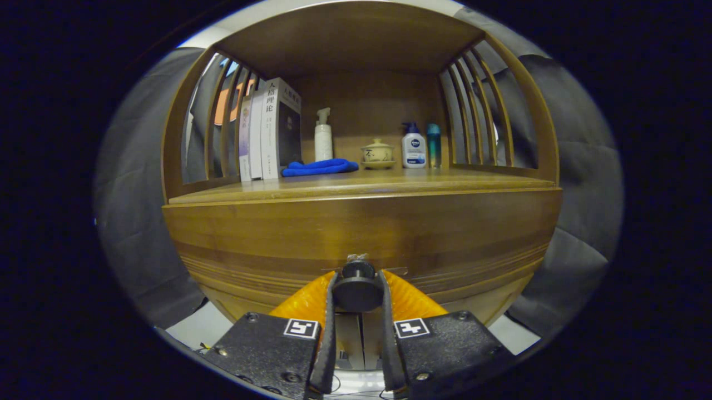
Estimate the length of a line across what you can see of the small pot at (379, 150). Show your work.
Actual span ≈ 7.1 cm
Edges: (361, 150), (392, 150)
Apparent span = 392 - 361 = 31 px
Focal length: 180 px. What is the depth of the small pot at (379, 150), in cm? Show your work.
Distance = focal length × actual span / apparent span = 180 × 7.1 / 31 = 41.2 cm
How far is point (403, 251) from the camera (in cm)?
13.8
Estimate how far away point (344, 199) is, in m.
0.129
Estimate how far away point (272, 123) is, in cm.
29.7
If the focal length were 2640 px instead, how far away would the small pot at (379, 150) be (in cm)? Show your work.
Distance = focal length × actual span / apparent span = 2640 × 7.1 / 31 = 604.6 cm
